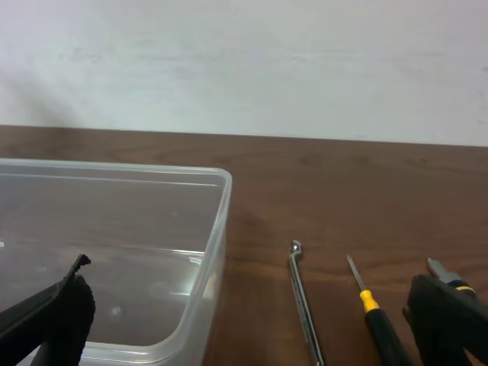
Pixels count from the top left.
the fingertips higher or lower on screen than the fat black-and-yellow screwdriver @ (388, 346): higher
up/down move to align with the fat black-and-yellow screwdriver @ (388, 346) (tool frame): 5.7 in down
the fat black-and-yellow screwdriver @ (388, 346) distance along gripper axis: 4.0 in
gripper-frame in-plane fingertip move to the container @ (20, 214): 9.9 in to the left; 4.4 in down
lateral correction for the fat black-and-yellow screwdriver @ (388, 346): 4.2 in to the right
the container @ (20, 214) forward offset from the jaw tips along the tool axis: 9.5 in
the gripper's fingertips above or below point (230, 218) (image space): below
